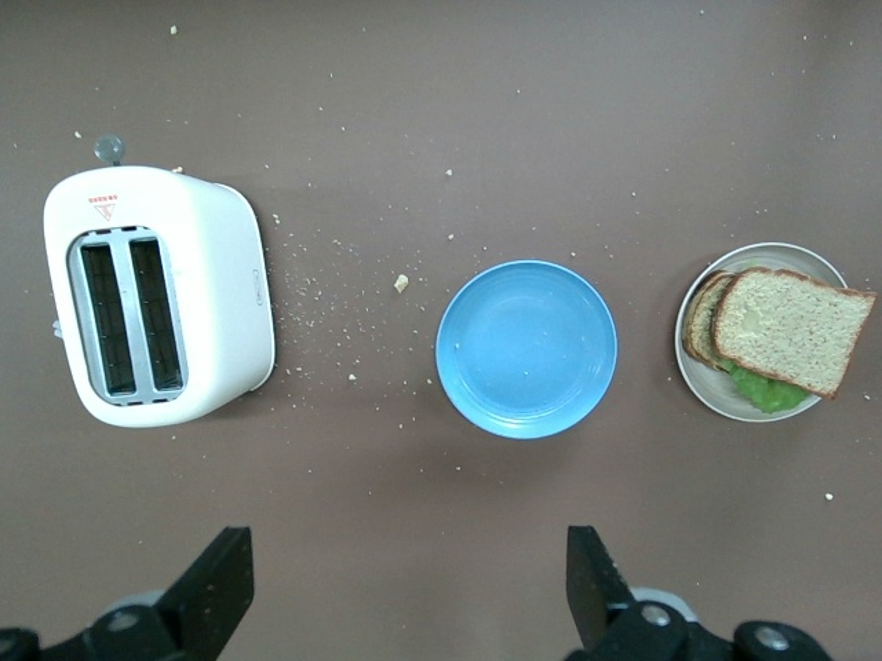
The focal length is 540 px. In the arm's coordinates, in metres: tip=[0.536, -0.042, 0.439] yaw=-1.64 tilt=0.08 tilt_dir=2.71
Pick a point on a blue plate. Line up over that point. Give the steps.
Blue plate: at (525, 347)
Where the gripper would land: (447, 331)
Offset right in the picture ~ 0.087 m
Offset up in the picture ~ -0.022 m
Picture right, in the arm's axes = (cos(yaw), sin(yaw)) = (cos(-1.64), sin(-1.64)) = (-0.069, -0.998)
Picture up, in the arm's axes = (-sin(yaw), cos(yaw)) = (0.998, -0.069)
Move = offset right * picture right + offset up * picture up = 0.087 * (-0.069, -0.998) + (-0.022) * (0.998, -0.069) = (-0.028, -0.085) m
Goal = tip + move = (0.536, -0.042) + (-0.028, -0.085) = (0.508, -0.127) m
Length of the move = sqrt((-0.028)**2 + (-0.085)**2) = 0.089 m
Lined up to begin with (within 0.02 m)? 0.089 >= 0.02, so no
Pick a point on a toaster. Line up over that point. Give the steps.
Toaster: at (155, 251)
Where the gripper would land: (447, 331)
Offset right in the picture ~ -0.244 m
Offset up in the picture ~ 0.091 m
Picture right, in the arm's axes = (cos(yaw), sin(yaw)) = (cos(-1.64), sin(-1.64)) = (-0.069, -0.998)
Picture up, in the arm's axes = (-sin(yaw), cos(yaw)) = (0.998, -0.069)
Move = offset right * picture right + offset up * picture up = -0.244 * (-0.069, -0.998) + 0.091 * (0.998, -0.069) = (0.108, 0.237) m
Goal = tip + move = (0.536, -0.042) + (0.108, 0.237) = (0.644, 0.195) m
Length of the move = sqrt(0.108**2 + 0.237**2) = 0.260 m
Lined up to begin with (within 0.02 m)? 0.260 >= 0.02, so no
